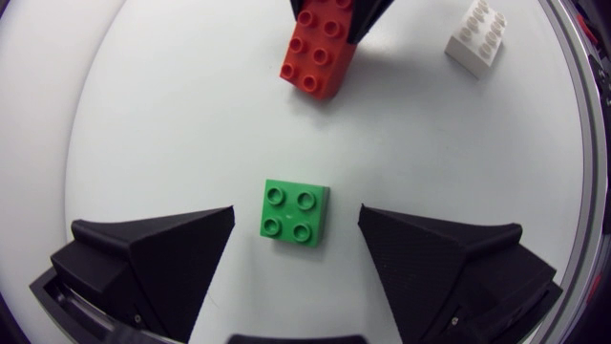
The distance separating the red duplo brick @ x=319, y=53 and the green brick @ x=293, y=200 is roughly 7.6 cm.
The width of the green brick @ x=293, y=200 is 3.2 cm.
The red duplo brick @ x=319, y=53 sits 10.4 cm from the camera.
